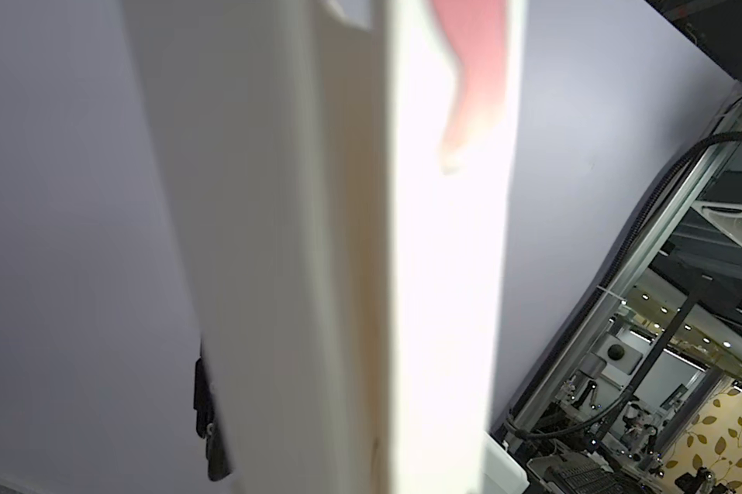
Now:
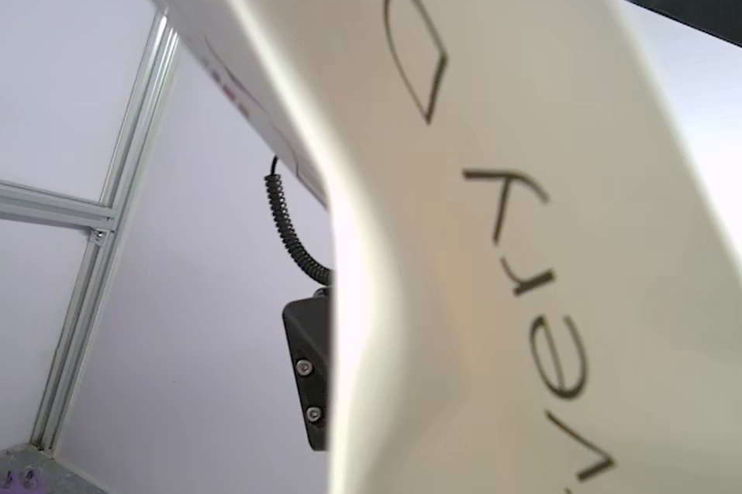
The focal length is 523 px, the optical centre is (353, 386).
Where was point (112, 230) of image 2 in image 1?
out of view
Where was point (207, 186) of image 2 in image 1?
out of view
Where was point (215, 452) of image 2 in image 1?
out of view
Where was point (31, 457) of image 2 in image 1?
out of view
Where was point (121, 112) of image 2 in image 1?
out of view
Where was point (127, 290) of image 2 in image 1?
out of view
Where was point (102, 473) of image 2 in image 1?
out of view
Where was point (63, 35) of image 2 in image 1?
out of view
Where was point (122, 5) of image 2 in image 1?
out of view
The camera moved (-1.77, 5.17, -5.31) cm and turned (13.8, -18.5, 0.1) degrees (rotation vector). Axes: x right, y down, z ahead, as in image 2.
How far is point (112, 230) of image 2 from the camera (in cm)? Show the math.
Same point in image 1: out of view, so can't triangulate
Depth ~ 83.8 cm
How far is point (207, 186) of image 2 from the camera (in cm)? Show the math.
Same point in image 1: out of view, so can't triangulate
Depth ~ 81.0 cm
